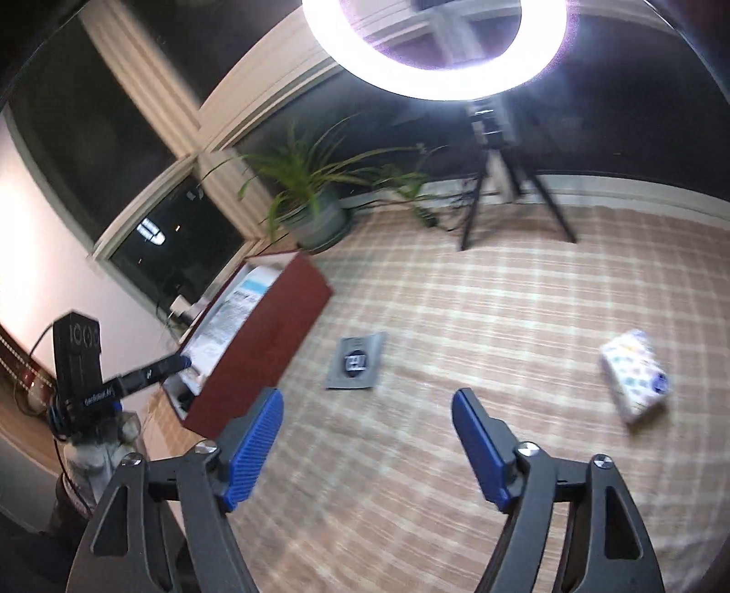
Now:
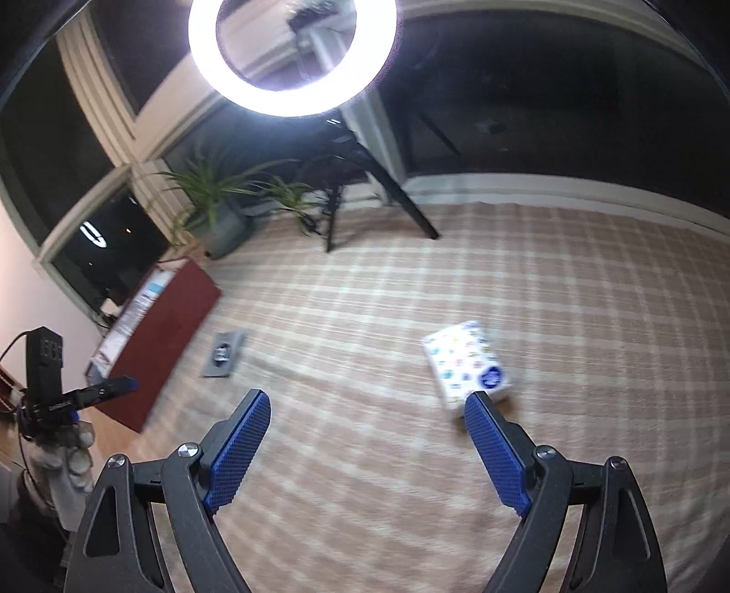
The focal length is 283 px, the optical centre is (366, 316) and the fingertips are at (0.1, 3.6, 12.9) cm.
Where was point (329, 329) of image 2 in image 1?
[492, 335]
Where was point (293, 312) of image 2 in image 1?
[441, 315]
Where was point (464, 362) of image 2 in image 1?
[640, 370]
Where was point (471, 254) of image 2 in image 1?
[610, 261]
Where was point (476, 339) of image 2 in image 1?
[644, 347]
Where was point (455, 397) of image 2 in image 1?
[636, 403]
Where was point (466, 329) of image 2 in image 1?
[635, 337]
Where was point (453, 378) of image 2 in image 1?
[633, 385]
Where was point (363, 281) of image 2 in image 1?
[515, 284]
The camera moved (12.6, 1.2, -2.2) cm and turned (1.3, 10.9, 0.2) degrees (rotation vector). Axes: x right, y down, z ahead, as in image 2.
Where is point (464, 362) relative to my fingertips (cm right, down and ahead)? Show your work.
Match in image 1: (640, 370)
Lens distortion: too large to triangulate
Estimated depth ~ 21.9 cm
Right of the camera ~ 8.1 cm
Down from the camera ~ 3.8 cm
Offset = (right, down, depth) - fingertips = (8.1, 3.8, 21.9) - (0.1, 3.6, 12.9) = (8.0, 0.2, 9.0) cm
Would the fingertips close on that exact spot? no
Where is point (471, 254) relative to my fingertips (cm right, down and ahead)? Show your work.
Match in image 1: (610, 261)
Lens distortion: too large to triangulate
Estimated depth ~ 33.2 cm
Right of the camera ~ 13.3 cm
Down from the camera ~ -7.8 cm
Offset = (right, down, depth) - fingertips = (13.3, -7.8, 33.2) - (0.1, 3.6, 12.9) = (13.2, -11.4, 20.3) cm
Would the fingertips close on that exact spot? no
